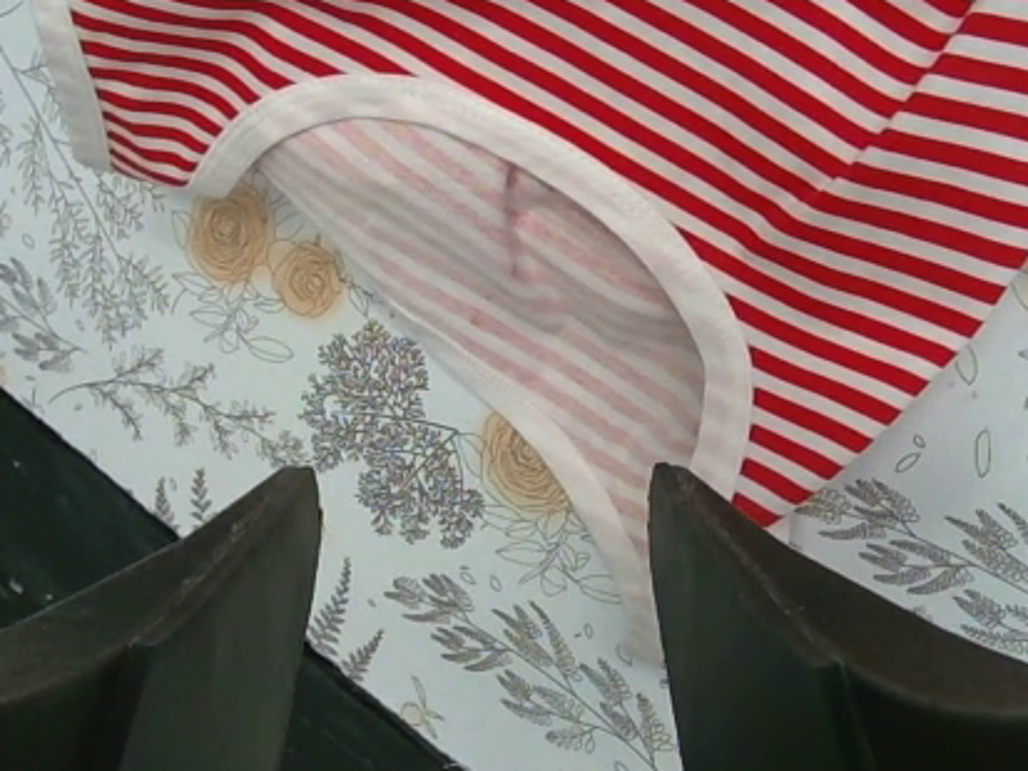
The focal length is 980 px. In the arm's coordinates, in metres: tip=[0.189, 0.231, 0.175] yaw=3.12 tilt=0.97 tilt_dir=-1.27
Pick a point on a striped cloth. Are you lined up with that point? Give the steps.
Striped cloth: at (797, 28)
Where the gripper would land if it went straight down: (713, 439)
Gap right in the picture: about 0.033 m
Gap up in the picture: about 0.104 m
Picture right, in the arm's axes = (cos(yaw), sin(yaw)) = (cos(3.12), sin(3.12)) = (-1.000, 0.022)
Picture up, in the arm's axes = (-sin(yaw), cos(yaw)) = (-0.022, -1.000)
Move = gap right * picture right + gap up * picture up = 0.033 * (-1.000, 0.022) + 0.104 * (-0.022, -1.000) = (-0.035, -0.103) m
New position = tip + move = (0.189, 0.231) + (-0.035, -0.103) = (0.154, 0.128) m
Distance to move = sqrt((-0.035)^2 + (-0.103)^2) = 0.109 m
Lined up (within 0.02 m)? 0.109 >= 0.02, so no
